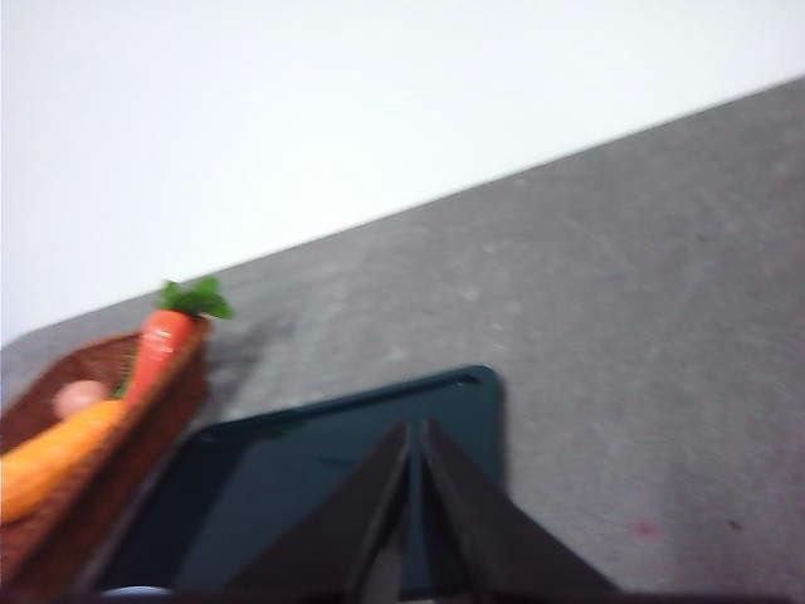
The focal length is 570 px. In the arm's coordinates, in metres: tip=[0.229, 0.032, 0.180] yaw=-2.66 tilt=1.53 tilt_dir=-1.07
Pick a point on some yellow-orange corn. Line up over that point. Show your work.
Yellow-orange corn: pixel (34, 466)
Where the gripper would land: below the picture
Error right in the picture ≈ -0.354 m
Error up in the picture ≈ 0.247 m
Picture right, in the arm's axes = (cos(yaw), sin(yaw)) = (cos(-2.66), sin(-2.66)) = (-0.886, -0.463)
Picture up, in the arm's axes = (-sin(yaw), cos(yaw)) = (0.463, -0.886)
Move = error right × picture right + error up × picture up = -0.354 × (-0.886, -0.463) + 0.247 × (0.463, -0.886) = (0.428, -0.055) m
Goal = tip + move = (0.229, 0.032) + (0.428, -0.055) = (0.657, -0.023) m
Length of the move = √(0.428² + (-0.055)²) = 0.432 m
Already lined up (within 0.02 m)? 0.432 ≥ 0.02, so no
